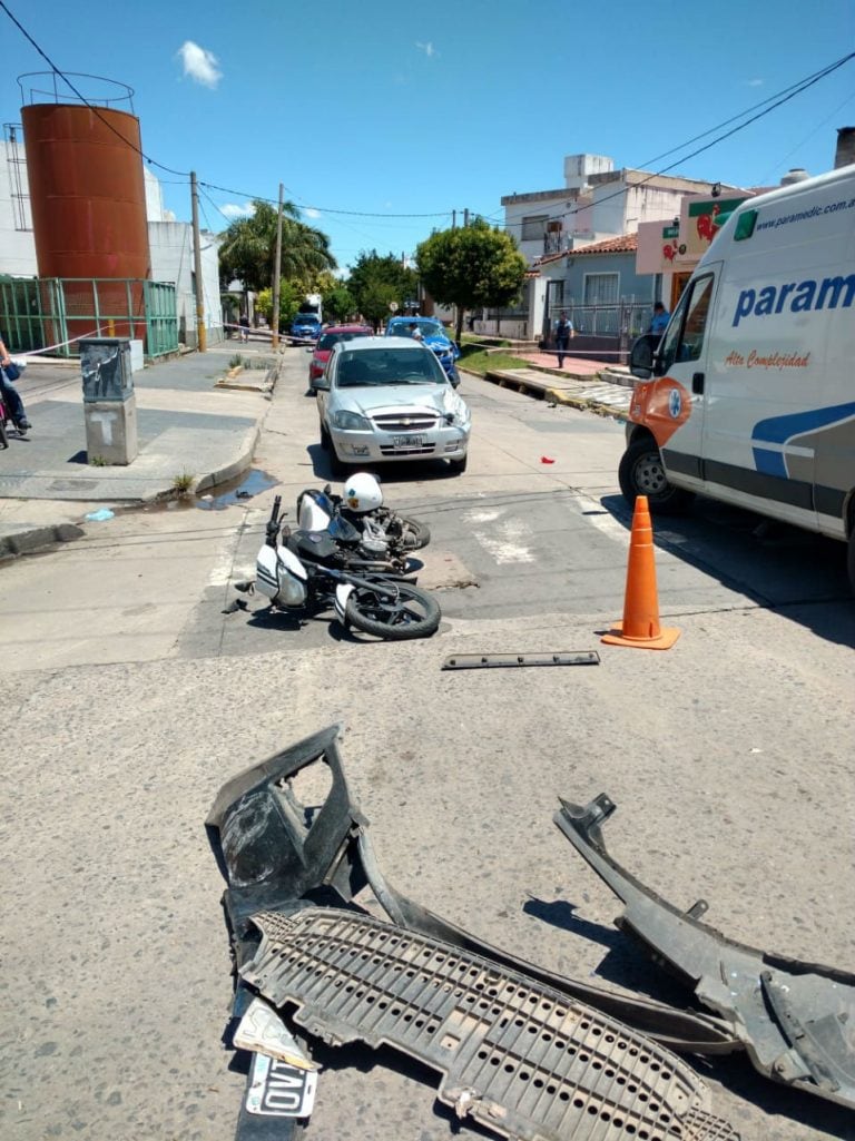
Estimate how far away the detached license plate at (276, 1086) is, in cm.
249.4
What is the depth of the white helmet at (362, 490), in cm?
690.6
